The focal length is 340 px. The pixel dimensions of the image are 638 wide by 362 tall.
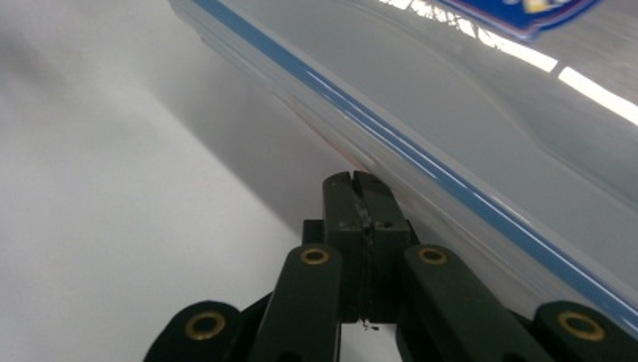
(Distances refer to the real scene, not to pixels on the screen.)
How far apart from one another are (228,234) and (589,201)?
0.433 feet

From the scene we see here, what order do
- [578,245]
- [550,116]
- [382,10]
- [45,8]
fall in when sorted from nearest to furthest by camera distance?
[578,245] → [550,116] → [382,10] → [45,8]

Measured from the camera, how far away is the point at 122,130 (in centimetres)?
15.7

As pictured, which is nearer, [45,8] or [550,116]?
[550,116]

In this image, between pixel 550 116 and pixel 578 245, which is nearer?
pixel 578 245

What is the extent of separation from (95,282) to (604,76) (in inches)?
8.85

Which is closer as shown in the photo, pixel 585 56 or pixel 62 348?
pixel 62 348

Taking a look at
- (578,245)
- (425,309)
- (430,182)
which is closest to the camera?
(425,309)

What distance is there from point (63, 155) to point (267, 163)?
0.091 m

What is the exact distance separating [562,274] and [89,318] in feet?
0.463

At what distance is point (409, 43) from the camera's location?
17.1 centimetres

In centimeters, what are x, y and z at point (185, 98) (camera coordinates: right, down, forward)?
(-6.4, -3.9, 16.5)

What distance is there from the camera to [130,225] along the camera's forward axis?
5.29 inches

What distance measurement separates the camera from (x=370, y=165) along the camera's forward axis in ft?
0.333

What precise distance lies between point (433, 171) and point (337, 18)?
0.420ft

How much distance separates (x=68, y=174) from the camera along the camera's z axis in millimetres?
146

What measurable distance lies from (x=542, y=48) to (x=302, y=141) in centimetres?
12.4

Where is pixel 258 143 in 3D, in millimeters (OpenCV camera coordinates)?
(-27, -17, 152)

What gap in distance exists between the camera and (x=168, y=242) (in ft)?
0.428

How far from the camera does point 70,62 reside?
7.04 inches

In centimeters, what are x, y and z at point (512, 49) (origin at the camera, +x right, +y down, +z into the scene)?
(9.3, -6.3, 16.4)

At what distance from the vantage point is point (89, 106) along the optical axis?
0.540 ft

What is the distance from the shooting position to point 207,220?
13.4cm
